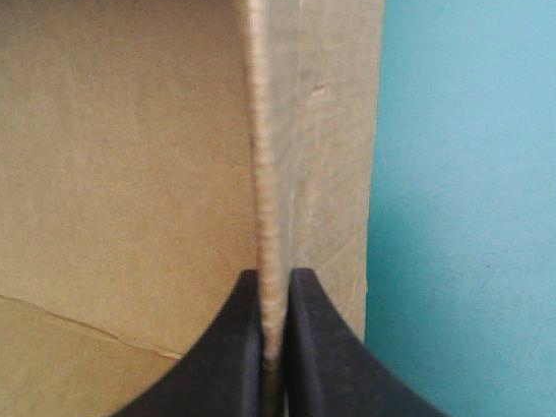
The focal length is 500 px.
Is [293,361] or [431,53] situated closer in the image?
[293,361]

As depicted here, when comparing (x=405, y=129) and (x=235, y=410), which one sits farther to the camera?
(x=405, y=129)

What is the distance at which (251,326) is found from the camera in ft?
0.303

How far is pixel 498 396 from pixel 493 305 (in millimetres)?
56

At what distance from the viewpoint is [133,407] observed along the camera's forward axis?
6.8 centimetres

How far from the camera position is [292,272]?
0.116m

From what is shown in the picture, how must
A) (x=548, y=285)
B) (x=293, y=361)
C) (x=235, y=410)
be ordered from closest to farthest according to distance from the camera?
(x=235, y=410)
(x=293, y=361)
(x=548, y=285)

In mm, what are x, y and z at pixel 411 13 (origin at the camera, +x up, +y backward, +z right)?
(159, -405, 109)

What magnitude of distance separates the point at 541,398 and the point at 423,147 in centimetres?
18.1

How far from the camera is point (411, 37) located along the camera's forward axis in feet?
1.315

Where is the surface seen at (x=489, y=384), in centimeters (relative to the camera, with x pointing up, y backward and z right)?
(-11.4, -34.0, 13.7)

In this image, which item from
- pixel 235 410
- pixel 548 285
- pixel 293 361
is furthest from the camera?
pixel 548 285

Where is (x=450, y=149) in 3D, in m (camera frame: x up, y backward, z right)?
(0.045, -0.376, 0.129)

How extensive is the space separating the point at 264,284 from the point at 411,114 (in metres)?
0.319

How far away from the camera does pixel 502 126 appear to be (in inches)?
14.48

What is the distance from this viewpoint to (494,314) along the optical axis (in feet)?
1.139

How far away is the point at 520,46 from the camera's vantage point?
1.229ft

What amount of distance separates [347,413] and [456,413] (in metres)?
0.315

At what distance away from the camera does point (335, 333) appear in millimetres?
91

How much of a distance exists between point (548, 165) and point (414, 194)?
0.092m

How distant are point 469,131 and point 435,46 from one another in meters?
0.076

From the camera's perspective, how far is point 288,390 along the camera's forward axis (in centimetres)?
10.5

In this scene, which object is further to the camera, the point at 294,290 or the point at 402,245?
the point at 402,245
